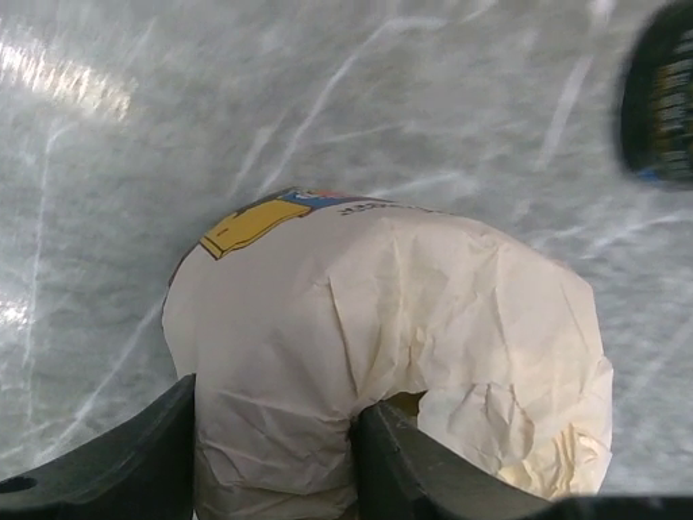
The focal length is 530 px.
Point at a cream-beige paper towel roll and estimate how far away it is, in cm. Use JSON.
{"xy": [318, 307], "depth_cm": 11.3}
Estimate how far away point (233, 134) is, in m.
0.22
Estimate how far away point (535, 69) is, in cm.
26.2
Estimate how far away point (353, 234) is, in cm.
11.8
